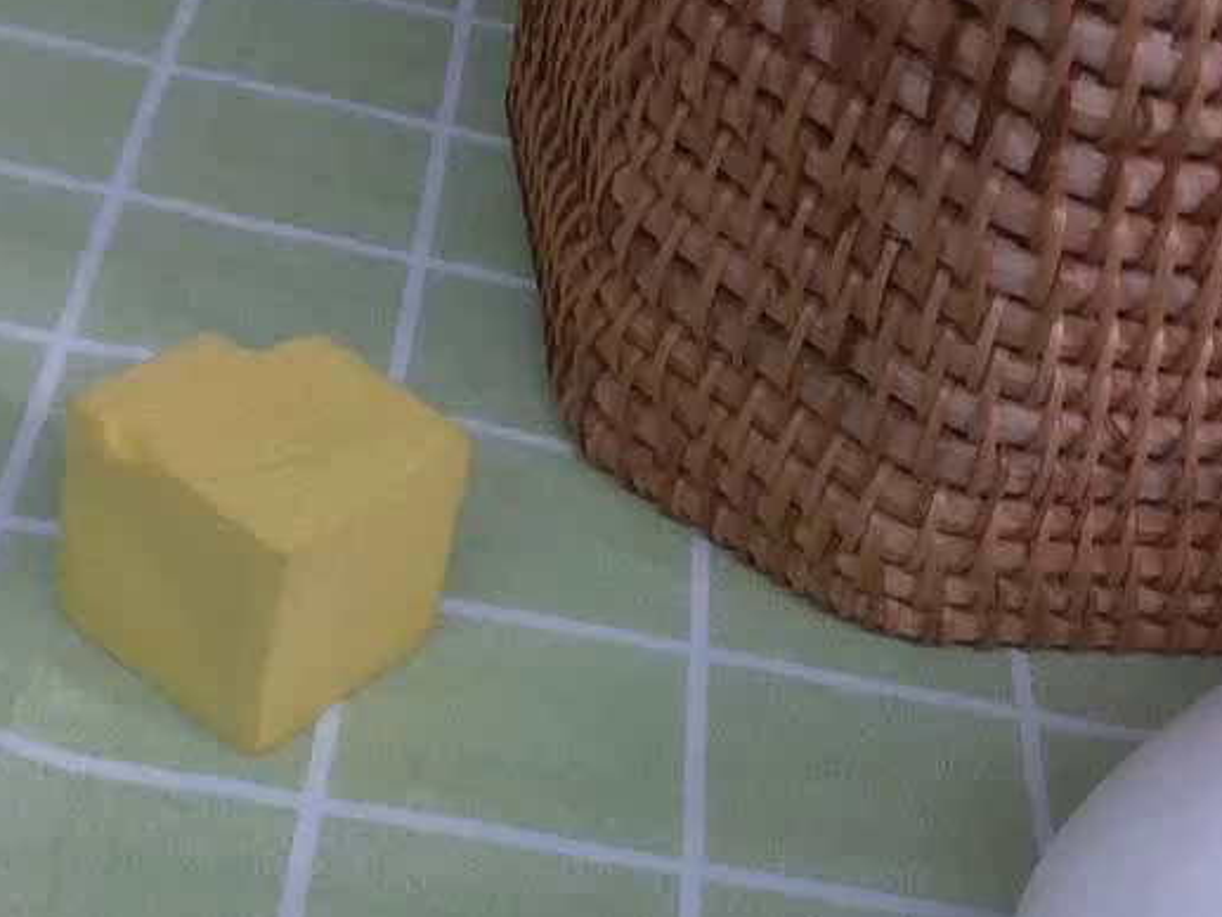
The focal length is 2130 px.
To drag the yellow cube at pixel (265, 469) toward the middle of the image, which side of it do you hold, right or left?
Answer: right
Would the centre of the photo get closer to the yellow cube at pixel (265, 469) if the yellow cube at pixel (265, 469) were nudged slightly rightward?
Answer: yes
